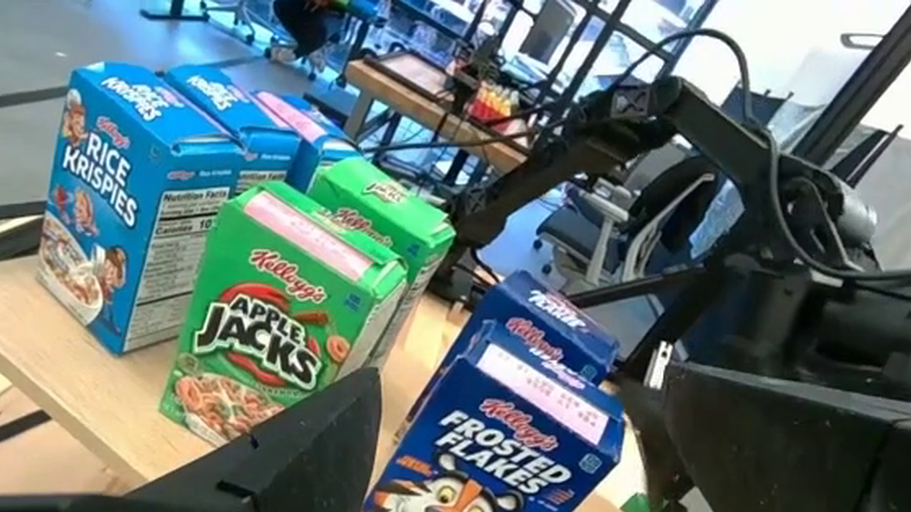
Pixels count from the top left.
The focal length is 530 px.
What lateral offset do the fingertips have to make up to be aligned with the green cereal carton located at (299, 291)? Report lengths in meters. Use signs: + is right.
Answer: -0.082
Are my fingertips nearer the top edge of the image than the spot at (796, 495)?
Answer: yes
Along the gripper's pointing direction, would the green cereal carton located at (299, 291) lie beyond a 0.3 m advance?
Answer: no
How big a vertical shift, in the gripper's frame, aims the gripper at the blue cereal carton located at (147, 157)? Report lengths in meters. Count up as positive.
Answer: 0.036
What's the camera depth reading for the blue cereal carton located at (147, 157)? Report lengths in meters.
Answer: 0.224
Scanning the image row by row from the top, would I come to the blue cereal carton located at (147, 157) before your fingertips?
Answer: yes
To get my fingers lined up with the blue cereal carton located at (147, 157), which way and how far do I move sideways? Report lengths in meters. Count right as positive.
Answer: -0.150
